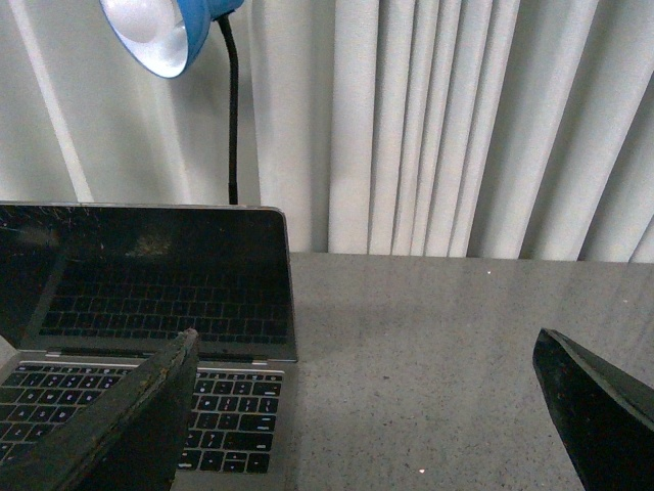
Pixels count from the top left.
- depth from camera for the spot at (311, 364)
1. 199 millimetres 2. 436 millimetres 3. 91 millimetres 4. 954 millimetres
- 2
- Estimate the distance from the camera to the spot at (582, 96).
1. 138 millimetres 2. 216 millimetres 3. 523 millimetres 4. 336 millimetres
- 3
- Distance of the spot at (410, 240) from the lens?
1. 1308 millimetres 2. 899 millimetres 3. 617 millimetres 4. 1904 millimetres
- 3
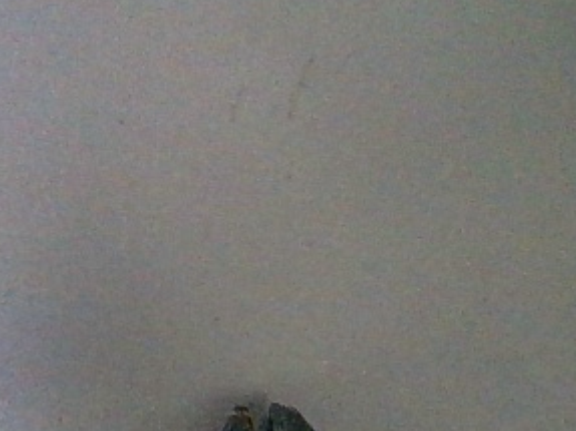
- depth from camera for the spot at (45, 271)
1. 210 millimetres 2. 102 millimetres 3. 24 millimetres 4. 49 millimetres
- 2
- Estimate the distance from the camera to the spot at (324, 41).
1. 110 millimetres 2. 168 millimetres 3. 72 millimetres 4. 256 millimetres
- 1
- Distance of the spot at (249, 213) from the lens?
1. 205 millimetres 2. 56 millimetres 3. 29 millimetres 4. 107 millimetres
- 4
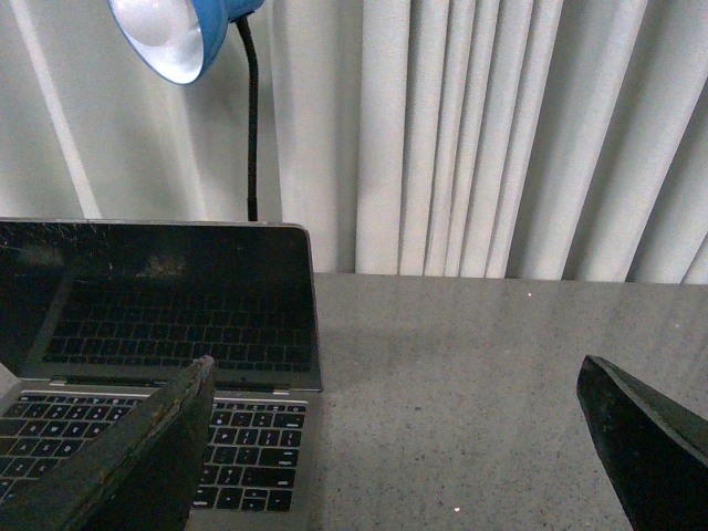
- depth from camera for the spot at (23, 377)
1. 876 millimetres 2. 217 millimetres 3. 436 millimetres 4. 1763 millimetres
- 3
- Estimate the distance from the camera to the spot at (528, 334).
1. 362 millimetres 2. 518 millimetres
- 2
- Distance of the spot at (139, 454) from the lens?
1. 70 millimetres 2. 151 millimetres 3. 32 millimetres
- 1
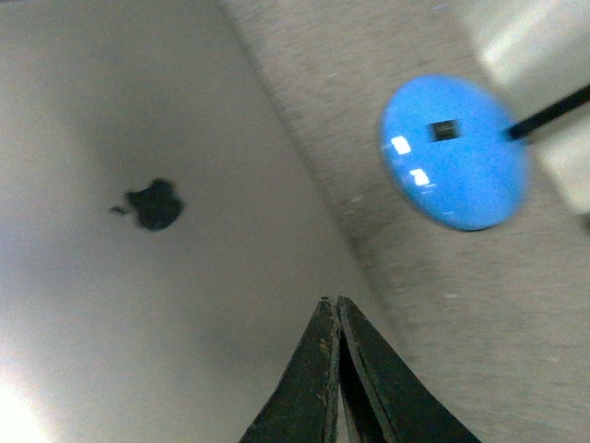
- depth from camera for the spot at (28, 353)
1. 172 millimetres 2. 370 millimetres 3. 794 millimetres 4. 80 millimetres
- 1
- Estimate the distance from the camera to the spot at (466, 154).
1. 34 millimetres 2. 280 millimetres 3. 139 millimetres 4. 69 millimetres
- 2
- Distance of the spot at (254, 156) from the lens?
1. 171 millimetres 2. 245 millimetres 3. 352 millimetres
- 2
